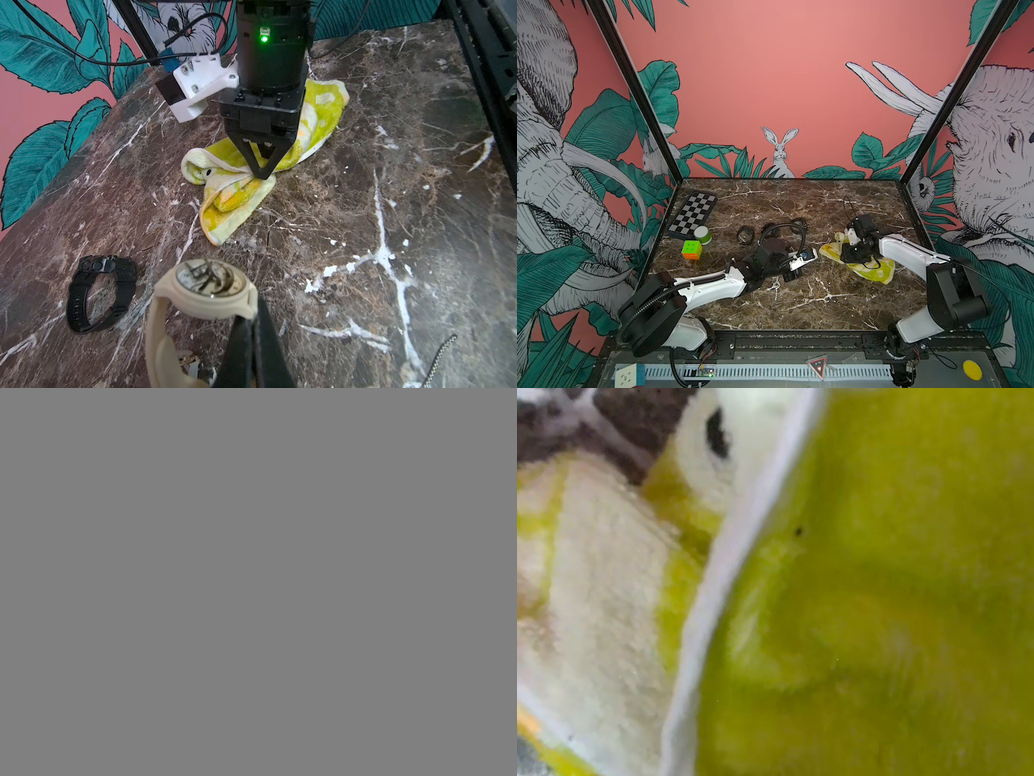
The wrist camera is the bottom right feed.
### Pick the nearer of the spot at pixel <632, 411> and the spot at pixel <969, 677>.
a) the spot at pixel <969, 677> b) the spot at pixel <632, 411>
a)

### Next: the spot at pixel <570, 412> or the spot at pixel <1003, 680>, which is closer to the camera?
a) the spot at pixel <1003, 680> b) the spot at pixel <570, 412>
a)

### Taking depth into account, what's the distance between the spot at pixel <570, 412> and the spot at pixel <969, 677>?
a) 3.8 in b) 8.2 in
a)

### distance camera the spot at pixel <962, 604>
a) 1.0 in b) 1.8 in c) 0.5 in d) 3.4 in
d)

### Depth reading at the spot at pixel <646, 604>?
a) 2.1 in b) 3.2 in c) 1.3 in d) 4.9 in
b)

### What's the depth to the spot at pixel <964, 390>?
a) 2.1 in b) 3.2 in c) 1.5 in
b)

